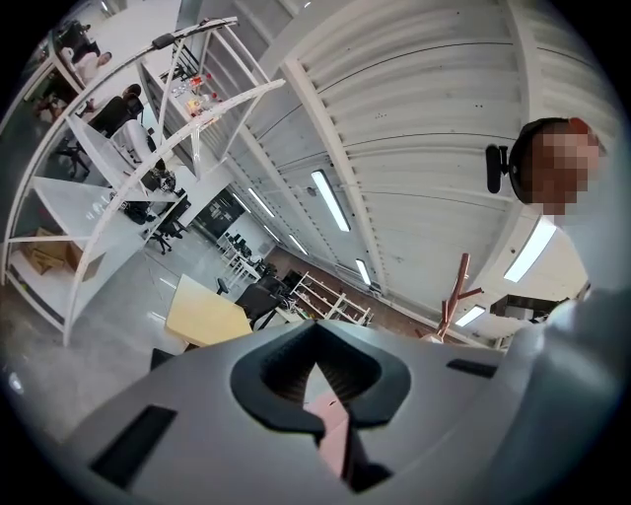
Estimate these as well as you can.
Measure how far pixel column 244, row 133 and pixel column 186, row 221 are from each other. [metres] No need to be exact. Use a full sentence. Pixel column 244, row 133 and pixel column 186, row 221 sit about 3.5 m from each other.
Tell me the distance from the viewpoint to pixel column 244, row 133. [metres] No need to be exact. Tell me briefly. The depth of pixel column 244, row 133 is 2.3 m.
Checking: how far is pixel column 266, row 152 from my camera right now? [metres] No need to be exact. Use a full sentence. Pixel column 266, row 152 appears at a camera distance of 2.6 m.
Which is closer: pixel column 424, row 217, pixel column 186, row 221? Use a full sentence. The nearer to the camera, of pixel column 424, row 217 and pixel column 186, row 221, is pixel column 424, row 217.
